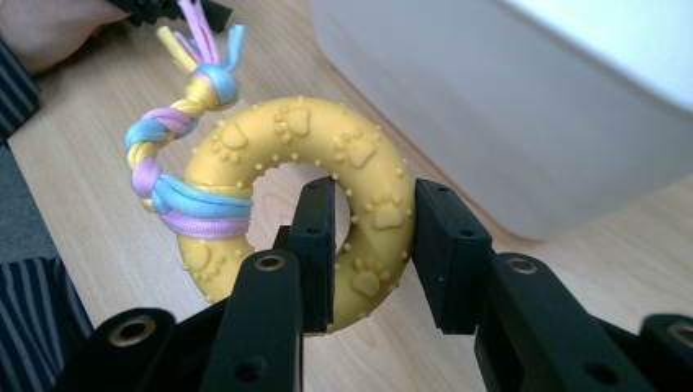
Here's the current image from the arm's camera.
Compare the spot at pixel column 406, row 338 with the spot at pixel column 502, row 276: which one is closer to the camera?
The spot at pixel column 502, row 276.
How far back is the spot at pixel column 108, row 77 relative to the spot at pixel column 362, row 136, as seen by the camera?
Approximately 8.3 in.
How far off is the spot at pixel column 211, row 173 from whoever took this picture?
Around 3.9 in.
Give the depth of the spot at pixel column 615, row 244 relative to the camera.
Depth: 9.1 in.
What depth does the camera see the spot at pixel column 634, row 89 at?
4.2 in or so.
